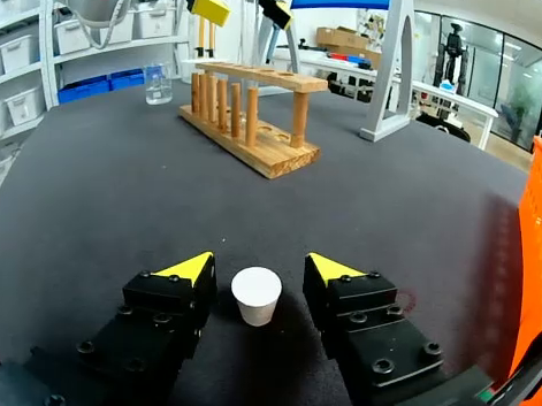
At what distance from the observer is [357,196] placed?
19.9 centimetres

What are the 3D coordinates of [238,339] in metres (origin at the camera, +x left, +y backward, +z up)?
(0.014, -0.100, -0.065)

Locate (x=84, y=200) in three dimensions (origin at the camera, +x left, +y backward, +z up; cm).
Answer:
(16.4, -16.9, -0.4)

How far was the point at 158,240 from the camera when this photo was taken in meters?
0.147

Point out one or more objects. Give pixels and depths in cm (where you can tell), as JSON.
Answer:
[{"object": "glass beaker", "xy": [154, 85]}, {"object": "small white stopper", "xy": [258, 296], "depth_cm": 9.4}]

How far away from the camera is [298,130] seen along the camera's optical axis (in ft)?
0.749

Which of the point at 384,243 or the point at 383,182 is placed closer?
the point at 384,243

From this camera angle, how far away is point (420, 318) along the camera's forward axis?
104 millimetres

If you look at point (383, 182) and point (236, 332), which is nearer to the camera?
point (236, 332)

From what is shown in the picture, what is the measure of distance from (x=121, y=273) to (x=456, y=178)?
13.12 inches

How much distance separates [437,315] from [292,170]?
0.581 feet

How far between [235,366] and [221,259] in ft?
0.217

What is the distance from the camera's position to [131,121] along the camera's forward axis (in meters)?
0.342

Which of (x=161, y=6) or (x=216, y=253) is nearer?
(x=216, y=253)

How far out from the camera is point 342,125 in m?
0.348

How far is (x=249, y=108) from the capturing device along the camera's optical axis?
0.217 meters

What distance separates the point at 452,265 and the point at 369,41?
5054 mm

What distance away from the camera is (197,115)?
0.316 meters
